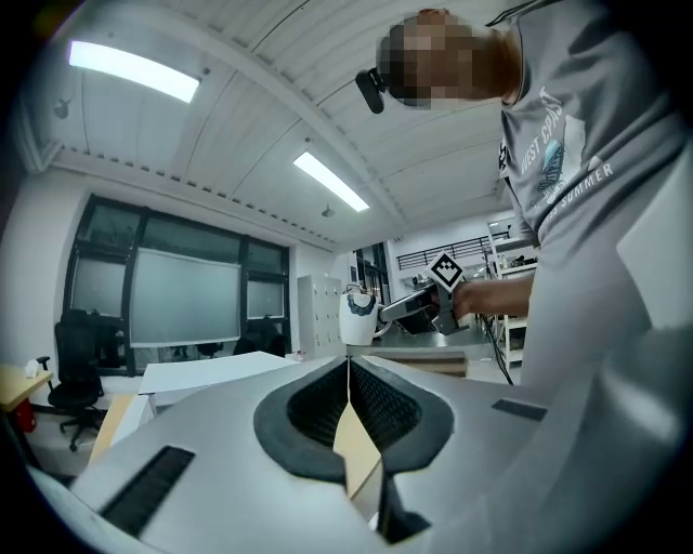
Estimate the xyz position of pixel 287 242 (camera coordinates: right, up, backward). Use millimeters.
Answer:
(-1262, 719, -3263)

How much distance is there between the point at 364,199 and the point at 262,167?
4.548 feet

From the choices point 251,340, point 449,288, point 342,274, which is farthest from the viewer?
point 342,274

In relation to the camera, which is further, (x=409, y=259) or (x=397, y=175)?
(x=409, y=259)

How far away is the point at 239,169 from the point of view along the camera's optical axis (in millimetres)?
1622

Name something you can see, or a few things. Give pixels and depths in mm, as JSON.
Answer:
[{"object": "cup", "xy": [360, 317], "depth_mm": 289}]

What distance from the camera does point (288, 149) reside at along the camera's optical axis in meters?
1.513

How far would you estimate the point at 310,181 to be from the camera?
2064 millimetres

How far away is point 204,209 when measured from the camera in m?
1.818

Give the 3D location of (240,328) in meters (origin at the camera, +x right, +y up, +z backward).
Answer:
(-1.766, -0.848, -2.359)

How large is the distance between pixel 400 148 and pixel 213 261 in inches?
123.56

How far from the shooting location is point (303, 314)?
2871mm

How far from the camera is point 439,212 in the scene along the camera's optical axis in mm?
2903

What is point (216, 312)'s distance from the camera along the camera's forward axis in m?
2.128

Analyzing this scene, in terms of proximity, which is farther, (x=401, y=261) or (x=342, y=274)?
(x=401, y=261)

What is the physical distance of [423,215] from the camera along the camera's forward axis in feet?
10.093

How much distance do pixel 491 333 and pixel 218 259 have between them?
16.552 feet

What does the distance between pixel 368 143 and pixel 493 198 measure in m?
2.602
